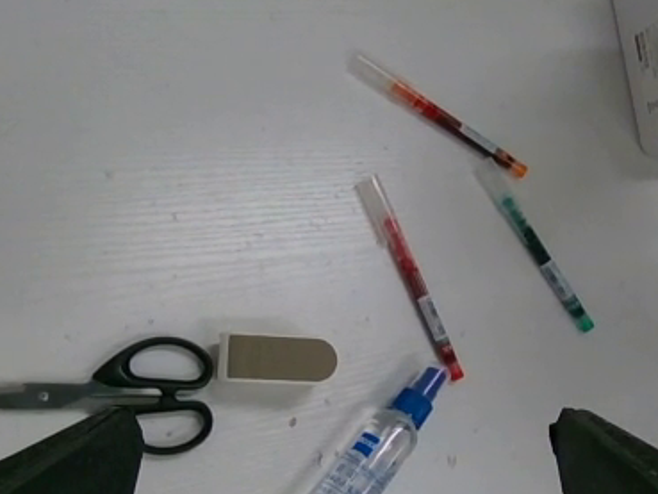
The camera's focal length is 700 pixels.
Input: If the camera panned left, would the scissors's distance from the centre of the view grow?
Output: no
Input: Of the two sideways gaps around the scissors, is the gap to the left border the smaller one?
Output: yes
